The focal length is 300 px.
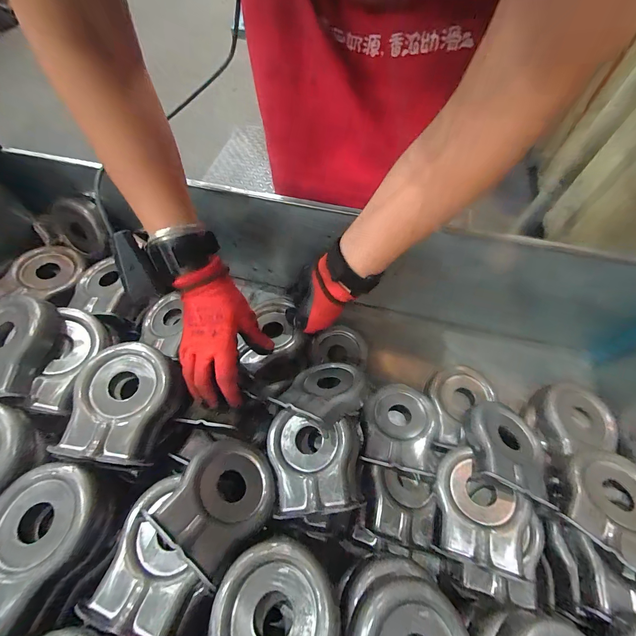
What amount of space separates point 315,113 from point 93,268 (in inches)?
15.57

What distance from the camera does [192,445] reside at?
1.197 ft

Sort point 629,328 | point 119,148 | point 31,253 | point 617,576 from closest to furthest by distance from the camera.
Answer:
point 119,148 → point 617,576 → point 629,328 → point 31,253

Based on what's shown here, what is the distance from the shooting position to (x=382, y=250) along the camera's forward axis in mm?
287

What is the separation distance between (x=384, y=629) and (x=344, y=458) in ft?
0.45

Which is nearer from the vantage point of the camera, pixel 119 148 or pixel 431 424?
pixel 119 148

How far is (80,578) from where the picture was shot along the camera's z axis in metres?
0.28

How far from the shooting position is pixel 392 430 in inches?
15.76

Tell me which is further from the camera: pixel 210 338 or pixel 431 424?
pixel 431 424

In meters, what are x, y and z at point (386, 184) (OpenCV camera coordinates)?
(0.063, -0.123, 0.280)

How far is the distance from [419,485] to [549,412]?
0.20 metres

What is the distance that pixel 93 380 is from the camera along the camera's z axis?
33.0cm

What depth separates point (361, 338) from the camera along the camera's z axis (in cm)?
47.4

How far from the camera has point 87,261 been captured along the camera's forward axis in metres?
0.49

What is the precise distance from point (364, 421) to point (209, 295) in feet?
0.84

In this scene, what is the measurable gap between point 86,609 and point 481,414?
43.9 cm

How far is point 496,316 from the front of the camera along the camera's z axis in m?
0.52

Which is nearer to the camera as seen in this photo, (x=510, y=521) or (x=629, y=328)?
(x=510, y=521)

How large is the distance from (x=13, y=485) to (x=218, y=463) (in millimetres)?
185

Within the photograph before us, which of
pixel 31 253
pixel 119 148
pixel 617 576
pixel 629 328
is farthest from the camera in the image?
pixel 31 253

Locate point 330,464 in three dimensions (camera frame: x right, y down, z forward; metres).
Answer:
(0.013, 0.161, 0.335)

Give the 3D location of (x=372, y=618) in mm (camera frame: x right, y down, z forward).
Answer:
(44, 246, 249)

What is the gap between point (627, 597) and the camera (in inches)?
11.45
